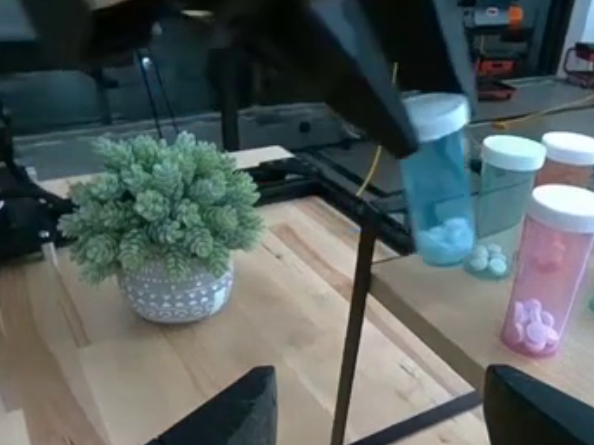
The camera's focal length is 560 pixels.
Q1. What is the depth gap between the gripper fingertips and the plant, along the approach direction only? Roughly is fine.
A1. Looks like 29 cm.

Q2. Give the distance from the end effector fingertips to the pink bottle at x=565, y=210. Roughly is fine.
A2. Around 11 cm, I'd say.

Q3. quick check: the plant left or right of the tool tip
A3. I'd say left.

